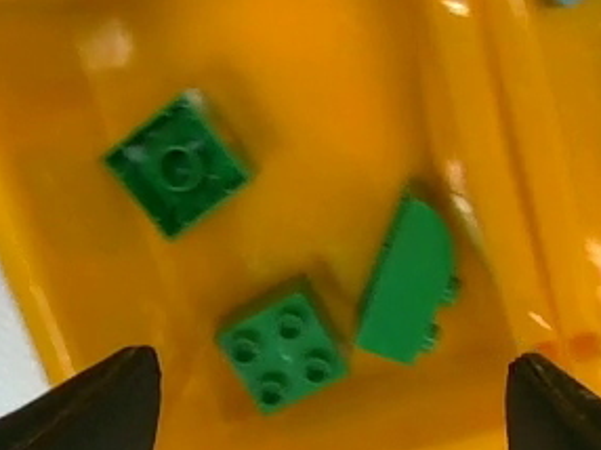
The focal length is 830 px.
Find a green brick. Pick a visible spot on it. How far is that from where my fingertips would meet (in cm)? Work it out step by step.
Where the fingertips would meet: at (327, 367), depth: about 14.9 cm
Green brick: at (278, 343), depth: about 25.1 cm
Forward = object depth - fingertip depth = 25.1 - 14.9 = 10.2 cm
Right of the fingertips: about -1.9 cm
Down from the fingertips: about 0.4 cm
Distance = sqrt(forward^2 + right^2 + down^2) = sqrt(10.2^2 + (-1.9)^2 + 0.4^2) = 10.4 cm
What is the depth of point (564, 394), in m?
0.119
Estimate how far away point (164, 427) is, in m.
0.237
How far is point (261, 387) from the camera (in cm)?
25.6
